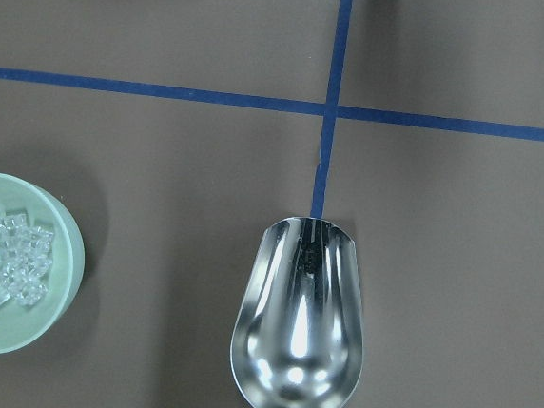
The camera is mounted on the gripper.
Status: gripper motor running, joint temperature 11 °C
Along the viewing direction, how far away is the spot at pixel [29, 33]? 390 mm
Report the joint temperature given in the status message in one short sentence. The joint temperature is 11 °C.
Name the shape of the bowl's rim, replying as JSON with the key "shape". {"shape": "round"}
Find the depth of the empty metal scoop at pixel [300, 328]. 342 mm
Give the 3D distance separating the empty metal scoop at pixel [300, 328] and the spot at pixel [204, 163]. 157 mm
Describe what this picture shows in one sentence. A shiny metal scoop lies on a grey surface marked with crossing blue lines, next to a pale green bowl holding clear, ice-like pieces.
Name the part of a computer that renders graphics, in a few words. The graphics processing unit (GPU)
